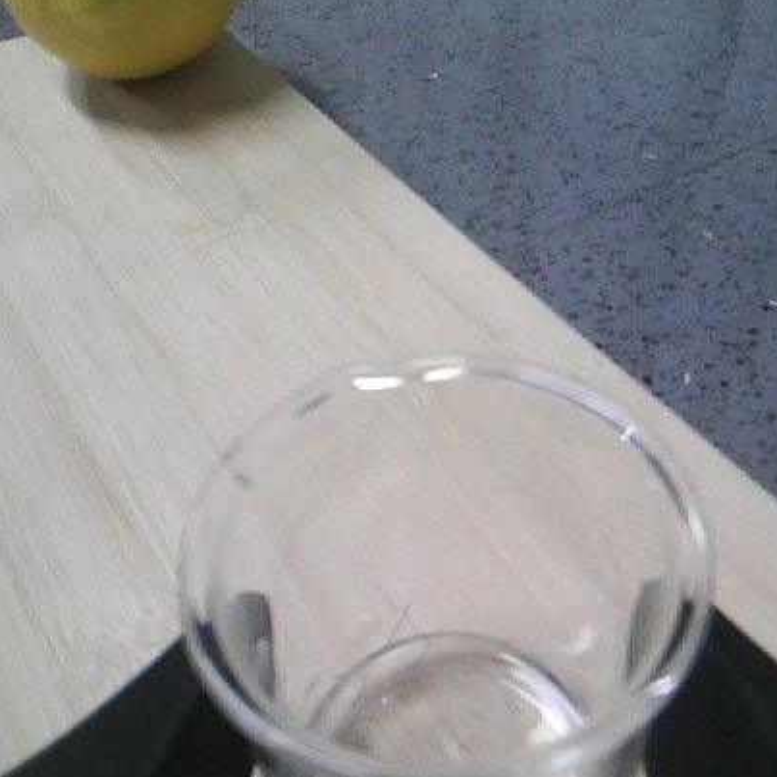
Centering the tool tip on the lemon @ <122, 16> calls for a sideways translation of 8.3 cm to the left.
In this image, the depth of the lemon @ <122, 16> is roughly 23.3 cm.
